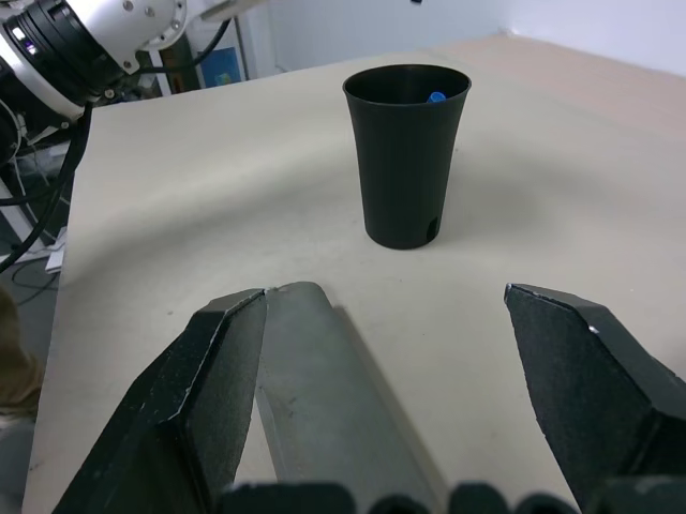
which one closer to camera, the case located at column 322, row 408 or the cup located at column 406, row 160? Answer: case
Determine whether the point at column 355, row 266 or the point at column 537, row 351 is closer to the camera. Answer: point at column 537, row 351
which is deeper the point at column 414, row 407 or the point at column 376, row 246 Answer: point at column 376, row 246
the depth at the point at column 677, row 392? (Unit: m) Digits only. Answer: 0.060
